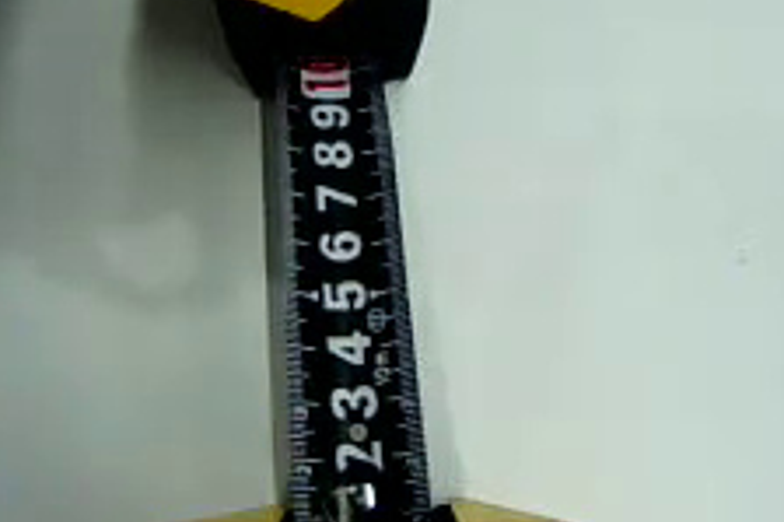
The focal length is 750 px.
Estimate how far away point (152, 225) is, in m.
0.153
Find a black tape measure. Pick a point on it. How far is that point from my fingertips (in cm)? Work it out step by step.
Where the fingertips would meet: pixel (366, 500), depth ≈ 12.5 cm
Black tape measure: pixel (358, 474), depth ≈ 11.5 cm
Forward = object depth − fingertip depth = 11.5 − 12.5 = -1.0 cm
Right of the fingertips ≈ -0.2 cm
Down from the fingertips ≈ -1.0 cm
Distance = √(forward² + right² + down²) = √((-1.0)² + (-0.2)² + (-1.0)²) = 1.4 cm
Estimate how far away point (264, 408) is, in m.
0.134
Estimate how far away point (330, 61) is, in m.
0.154
